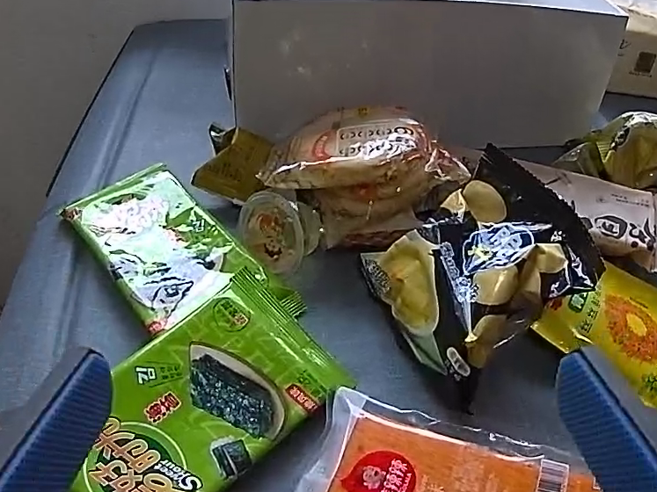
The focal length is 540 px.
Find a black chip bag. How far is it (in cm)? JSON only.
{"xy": [468, 282], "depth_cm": 24.9}
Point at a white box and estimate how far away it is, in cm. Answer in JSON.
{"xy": [472, 32], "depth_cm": 33.3}
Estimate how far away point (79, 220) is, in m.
0.288
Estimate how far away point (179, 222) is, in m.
0.300
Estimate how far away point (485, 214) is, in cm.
28.4
